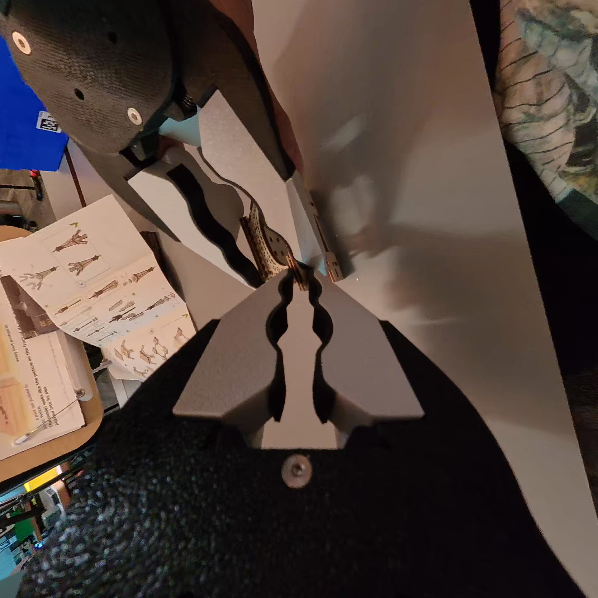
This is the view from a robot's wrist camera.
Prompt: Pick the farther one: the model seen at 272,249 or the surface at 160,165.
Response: model seen at 272,249

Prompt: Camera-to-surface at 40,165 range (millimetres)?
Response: 480

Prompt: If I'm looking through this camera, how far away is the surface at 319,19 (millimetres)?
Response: 187

